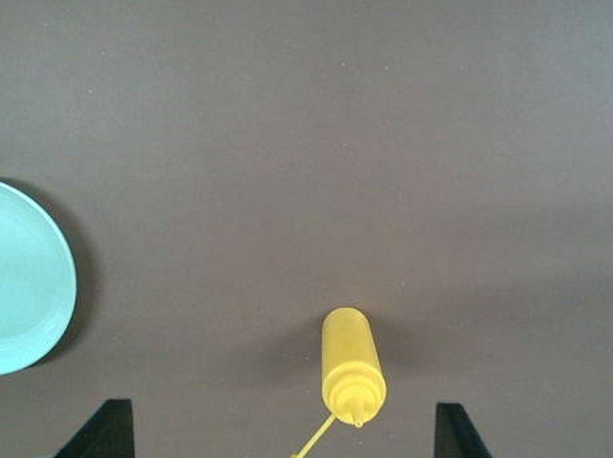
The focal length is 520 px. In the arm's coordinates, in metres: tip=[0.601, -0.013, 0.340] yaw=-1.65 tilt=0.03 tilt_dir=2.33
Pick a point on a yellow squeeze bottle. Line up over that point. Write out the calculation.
Yellow squeeze bottle: pixel (353, 380)
Spot straight below the gripper: (314, 239)
Error right in the image: about 0.030 m
Error up in the image: about -0.082 m
Image right, in the arm's axes = (cos(yaw), sin(yaw)) = (cos(-1.65), sin(-1.65)) = (-0.079, -0.997)
Image up, in the arm's axes = (-sin(yaw), cos(yaw)) = (0.997, -0.079)
Move = error right * image right + error up * image up = 0.030 * (-0.079, -0.997) + (-0.082) * (0.997, -0.079) = (-0.084, -0.023) m
New position = tip + move = (0.601, -0.013) + (-0.084, -0.023) = (0.517, -0.036) m
Distance to move = sqrt((-0.084)^2 + (-0.023)^2) = 0.087 m
Already lined up (within 0.02 m)? 0.087 >= 0.02, so no
